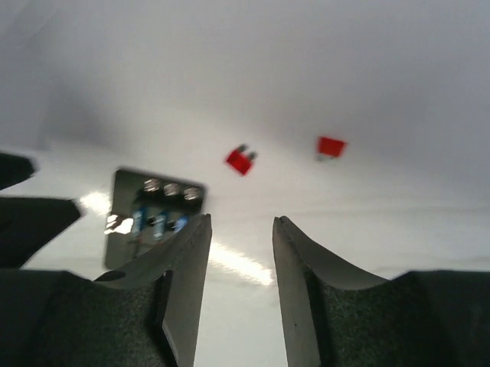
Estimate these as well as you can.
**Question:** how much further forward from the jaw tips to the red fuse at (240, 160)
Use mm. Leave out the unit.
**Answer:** 75

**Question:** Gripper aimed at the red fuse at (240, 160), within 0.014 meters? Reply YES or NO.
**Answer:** NO

